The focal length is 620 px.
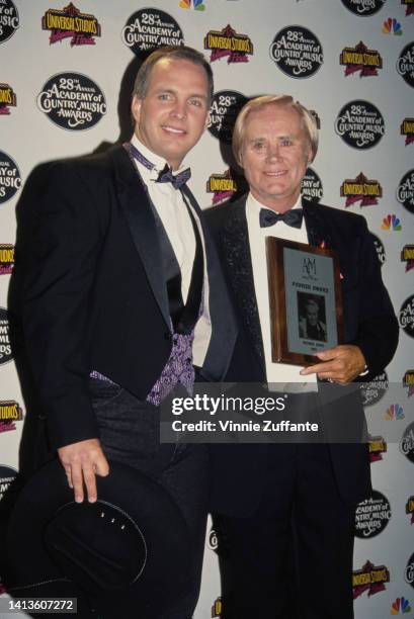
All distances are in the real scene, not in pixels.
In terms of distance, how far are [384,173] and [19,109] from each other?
1.71 metres

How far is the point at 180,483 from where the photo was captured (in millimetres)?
1716

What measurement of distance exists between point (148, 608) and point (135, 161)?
47.4 inches

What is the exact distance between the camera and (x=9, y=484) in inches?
96.1

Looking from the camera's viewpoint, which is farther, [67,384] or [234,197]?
[234,197]

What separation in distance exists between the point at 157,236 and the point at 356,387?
909mm

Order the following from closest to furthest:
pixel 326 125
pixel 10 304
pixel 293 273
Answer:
pixel 293 273 < pixel 10 304 < pixel 326 125

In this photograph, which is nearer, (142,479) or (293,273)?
(142,479)

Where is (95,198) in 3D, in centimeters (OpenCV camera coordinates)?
(-28, -28, 156)

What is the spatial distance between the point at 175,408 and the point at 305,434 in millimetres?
472

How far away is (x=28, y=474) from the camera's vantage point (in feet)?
5.53

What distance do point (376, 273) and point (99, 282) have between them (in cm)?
104

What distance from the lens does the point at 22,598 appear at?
154cm

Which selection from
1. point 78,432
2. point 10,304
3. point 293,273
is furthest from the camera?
point 10,304

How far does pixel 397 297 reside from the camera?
120 inches

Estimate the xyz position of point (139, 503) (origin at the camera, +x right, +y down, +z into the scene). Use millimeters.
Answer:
(-164, 468, 1495)

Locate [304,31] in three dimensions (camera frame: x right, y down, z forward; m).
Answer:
(0.45, -1.28, 2.86)

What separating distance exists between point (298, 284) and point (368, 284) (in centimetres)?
41

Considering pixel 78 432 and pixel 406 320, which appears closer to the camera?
pixel 78 432

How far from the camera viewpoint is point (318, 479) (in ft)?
6.31

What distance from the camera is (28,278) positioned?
1.49 metres

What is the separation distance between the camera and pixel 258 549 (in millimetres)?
1928

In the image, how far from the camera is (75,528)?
1482 mm
